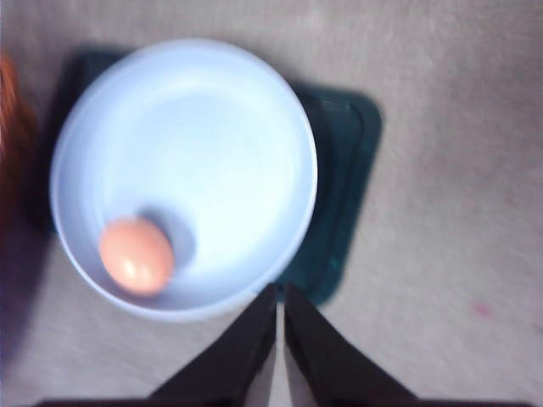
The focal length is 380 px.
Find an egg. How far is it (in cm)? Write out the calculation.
Pixel: (137, 257)
Edge pixels: (115, 220), (160, 291)
Apparent size = √((160 − 115)² + (291 − 220)²) = 84 px
Actual size ≈ 5.7 cm
Depth = focal length × actual size / apparent size = 380 × 5.7 / 84 = 25.8 cm
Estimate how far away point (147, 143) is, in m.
0.298
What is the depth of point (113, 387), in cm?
29.6
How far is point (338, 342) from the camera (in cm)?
8.5
